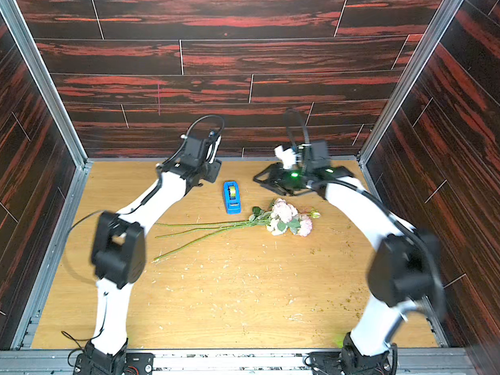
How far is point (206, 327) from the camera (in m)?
0.816
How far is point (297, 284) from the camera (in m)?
0.890
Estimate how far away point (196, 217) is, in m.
1.042
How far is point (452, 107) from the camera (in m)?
0.795
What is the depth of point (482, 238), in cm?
70.8
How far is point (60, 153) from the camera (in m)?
1.109
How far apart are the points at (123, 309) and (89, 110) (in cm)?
73.7
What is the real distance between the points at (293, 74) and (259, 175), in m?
0.362
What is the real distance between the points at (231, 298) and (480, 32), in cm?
93.3
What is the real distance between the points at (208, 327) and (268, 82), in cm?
77.0
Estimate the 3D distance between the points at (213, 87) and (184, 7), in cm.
24.8
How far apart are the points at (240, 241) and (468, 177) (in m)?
0.634
